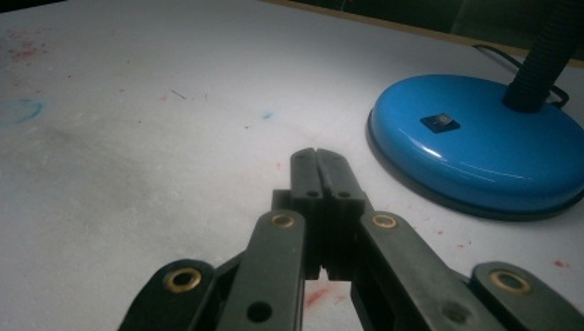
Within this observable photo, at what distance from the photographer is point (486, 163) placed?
0.17m

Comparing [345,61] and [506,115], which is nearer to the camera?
[506,115]

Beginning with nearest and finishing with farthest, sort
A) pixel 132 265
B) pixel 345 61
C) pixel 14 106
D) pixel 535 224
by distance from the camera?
pixel 132 265
pixel 535 224
pixel 14 106
pixel 345 61

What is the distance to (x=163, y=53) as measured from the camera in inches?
13.09

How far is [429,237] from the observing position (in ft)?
0.52

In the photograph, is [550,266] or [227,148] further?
[227,148]

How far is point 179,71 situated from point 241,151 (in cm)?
14.6

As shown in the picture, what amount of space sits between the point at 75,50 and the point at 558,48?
43.6cm

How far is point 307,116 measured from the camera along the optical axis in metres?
0.24

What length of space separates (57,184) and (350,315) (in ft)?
0.61

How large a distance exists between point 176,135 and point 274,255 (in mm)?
183

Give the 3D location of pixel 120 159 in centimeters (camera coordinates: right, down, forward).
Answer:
(-11.4, -0.5, 20.0)

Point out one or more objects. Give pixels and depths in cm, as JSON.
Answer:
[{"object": "small black switch", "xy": [440, 122], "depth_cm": 19.2}]

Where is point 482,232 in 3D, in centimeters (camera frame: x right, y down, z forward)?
(10.4, 3.6, 16.0)

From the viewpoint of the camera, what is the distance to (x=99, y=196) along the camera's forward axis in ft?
0.58

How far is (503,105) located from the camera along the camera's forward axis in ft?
0.70

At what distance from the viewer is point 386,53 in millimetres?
345

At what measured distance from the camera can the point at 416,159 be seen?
0.583 ft
